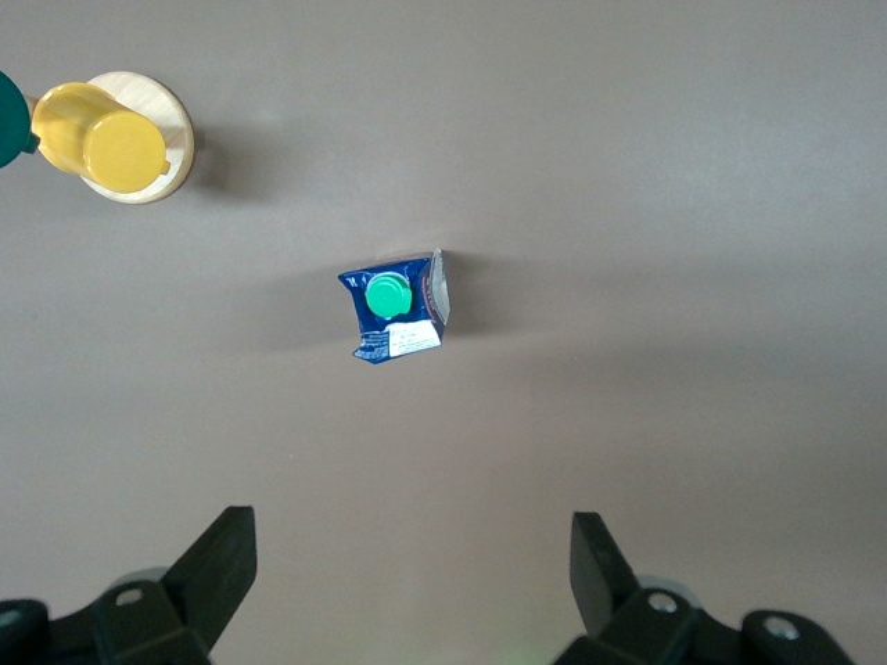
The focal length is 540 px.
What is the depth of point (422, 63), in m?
0.55
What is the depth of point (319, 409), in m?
0.62
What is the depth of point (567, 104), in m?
0.56
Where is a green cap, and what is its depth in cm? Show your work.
Location: (390, 297)
Edges: (381, 273), (395, 315)
Size in the image = sqrt((395 - 381)^2 + (315 - 273)^2) = 44 px
Actual size: about 3.2 cm
Depth = focal length * actual size / size in the image = 540 * 3.2 / 44 = 39.3 cm
